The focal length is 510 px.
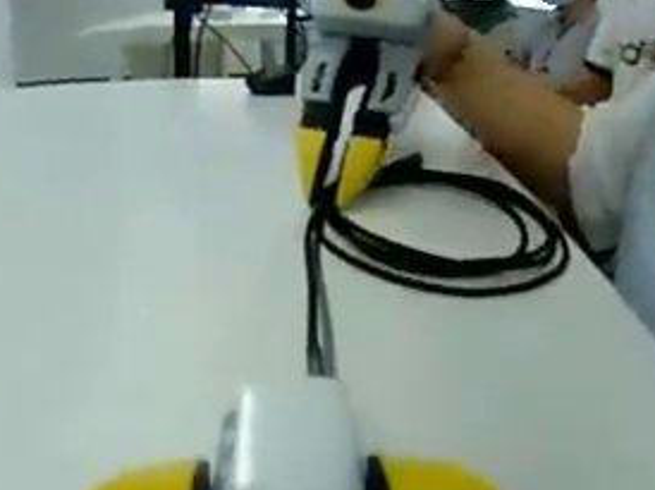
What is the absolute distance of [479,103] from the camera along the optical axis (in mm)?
421

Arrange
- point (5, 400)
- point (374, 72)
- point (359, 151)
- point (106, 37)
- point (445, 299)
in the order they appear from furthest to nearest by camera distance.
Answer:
1. point (106, 37)
2. point (374, 72)
3. point (359, 151)
4. point (445, 299)
5. point (5, 400)

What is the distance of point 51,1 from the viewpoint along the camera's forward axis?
388.2 cm

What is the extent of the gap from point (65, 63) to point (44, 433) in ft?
16.577

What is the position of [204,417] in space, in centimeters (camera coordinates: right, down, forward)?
(-4.1, 5.9, 16.2)

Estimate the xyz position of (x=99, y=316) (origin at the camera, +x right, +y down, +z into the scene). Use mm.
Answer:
(-100, 32, 204)

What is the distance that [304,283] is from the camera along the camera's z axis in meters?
0.242

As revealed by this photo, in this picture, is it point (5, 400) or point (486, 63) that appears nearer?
point (5, 400)

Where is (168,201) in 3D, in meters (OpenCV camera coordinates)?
(-0.103, -0.028, 0.316)

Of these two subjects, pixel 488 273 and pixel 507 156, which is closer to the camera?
pixel 488 273

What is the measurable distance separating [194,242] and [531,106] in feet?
1.040

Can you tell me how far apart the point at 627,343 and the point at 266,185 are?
24.8 centimetres

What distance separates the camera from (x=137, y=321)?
20.5cm

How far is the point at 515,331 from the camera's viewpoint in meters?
0.213

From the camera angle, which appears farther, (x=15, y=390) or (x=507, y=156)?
(x=507, y=156)

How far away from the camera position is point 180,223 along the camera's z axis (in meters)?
0.288

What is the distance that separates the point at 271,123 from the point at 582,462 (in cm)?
42.5

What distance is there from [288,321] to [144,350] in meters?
0.061

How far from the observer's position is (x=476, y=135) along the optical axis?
44.5 cm

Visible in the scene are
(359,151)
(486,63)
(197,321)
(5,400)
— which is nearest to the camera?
(5,400)

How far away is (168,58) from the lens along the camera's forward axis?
6.634 ft

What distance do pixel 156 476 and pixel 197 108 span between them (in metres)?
0.498

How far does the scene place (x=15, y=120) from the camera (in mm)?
506
